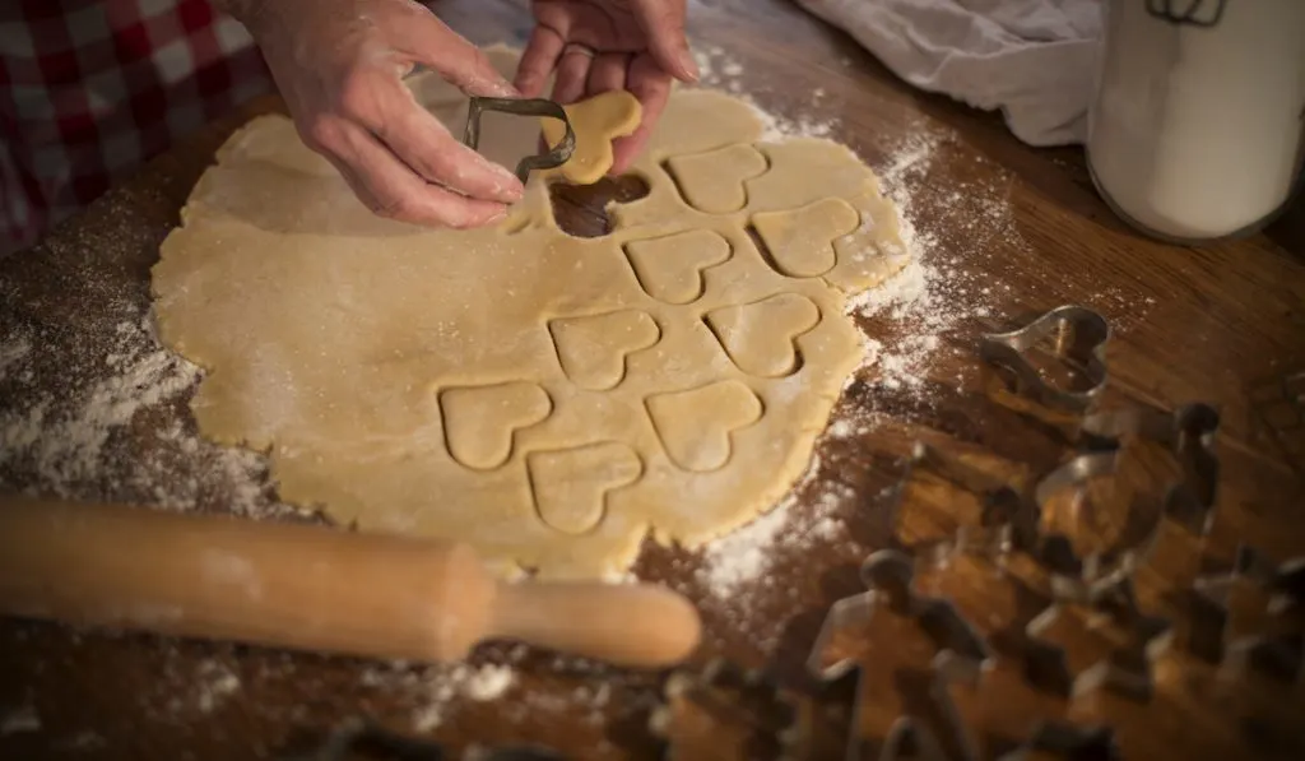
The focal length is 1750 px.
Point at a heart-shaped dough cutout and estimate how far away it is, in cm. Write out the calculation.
Position in the image: (702, 422)
Endpoints: (662, 439), (760, 399)
Size in the image = √((760 - 662)² + (439 - 399)²) = 106 px
Physical size ≈ 5.1 cm
Depth = focal length × physical size / size in the image = 1750 × 5.1 / 106 = 84.2 cm
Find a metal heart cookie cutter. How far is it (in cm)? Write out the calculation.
Position in the image: (1069, 344)
Endpoints: (979, 351), (1101, 355)
Size in the image = √((1101 - 979)² + (355 - 351)²) = 122 px
Physical size ≈ 6.2 cm
Depth = focal length × physical size / size in the image = 1750 × 6.2 / 122 = 88.9 cm
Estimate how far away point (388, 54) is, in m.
0.853
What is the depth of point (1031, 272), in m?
0.932
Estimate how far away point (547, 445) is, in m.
0.838
